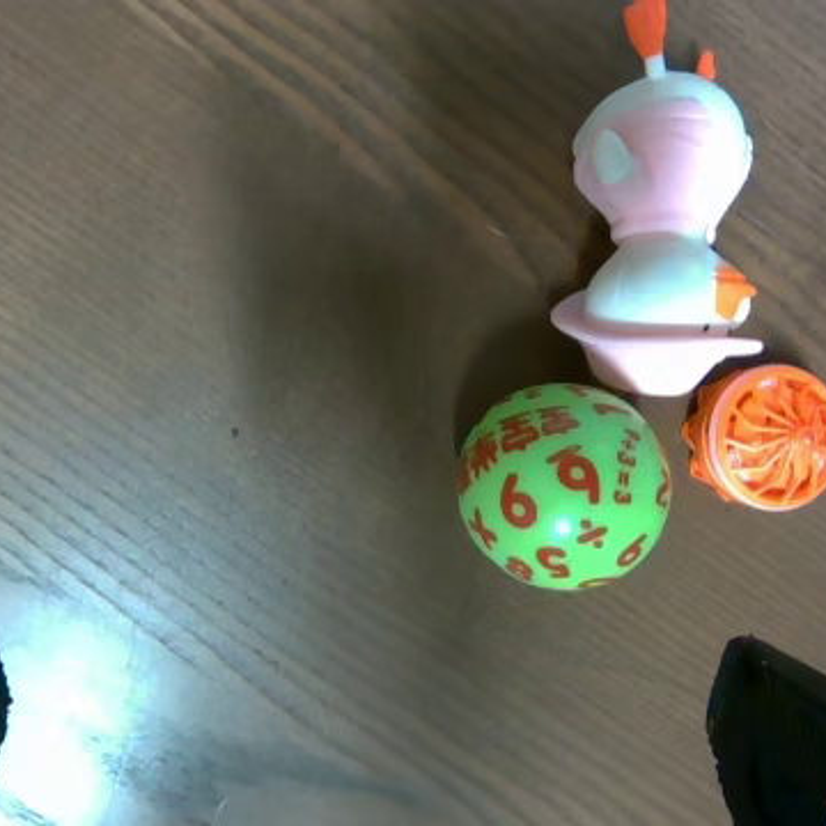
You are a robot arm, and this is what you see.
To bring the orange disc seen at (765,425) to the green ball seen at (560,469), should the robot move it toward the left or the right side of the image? left
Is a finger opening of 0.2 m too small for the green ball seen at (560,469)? no
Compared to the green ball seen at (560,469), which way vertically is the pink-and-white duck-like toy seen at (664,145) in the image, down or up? up
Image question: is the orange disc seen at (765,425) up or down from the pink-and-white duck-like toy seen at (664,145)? down
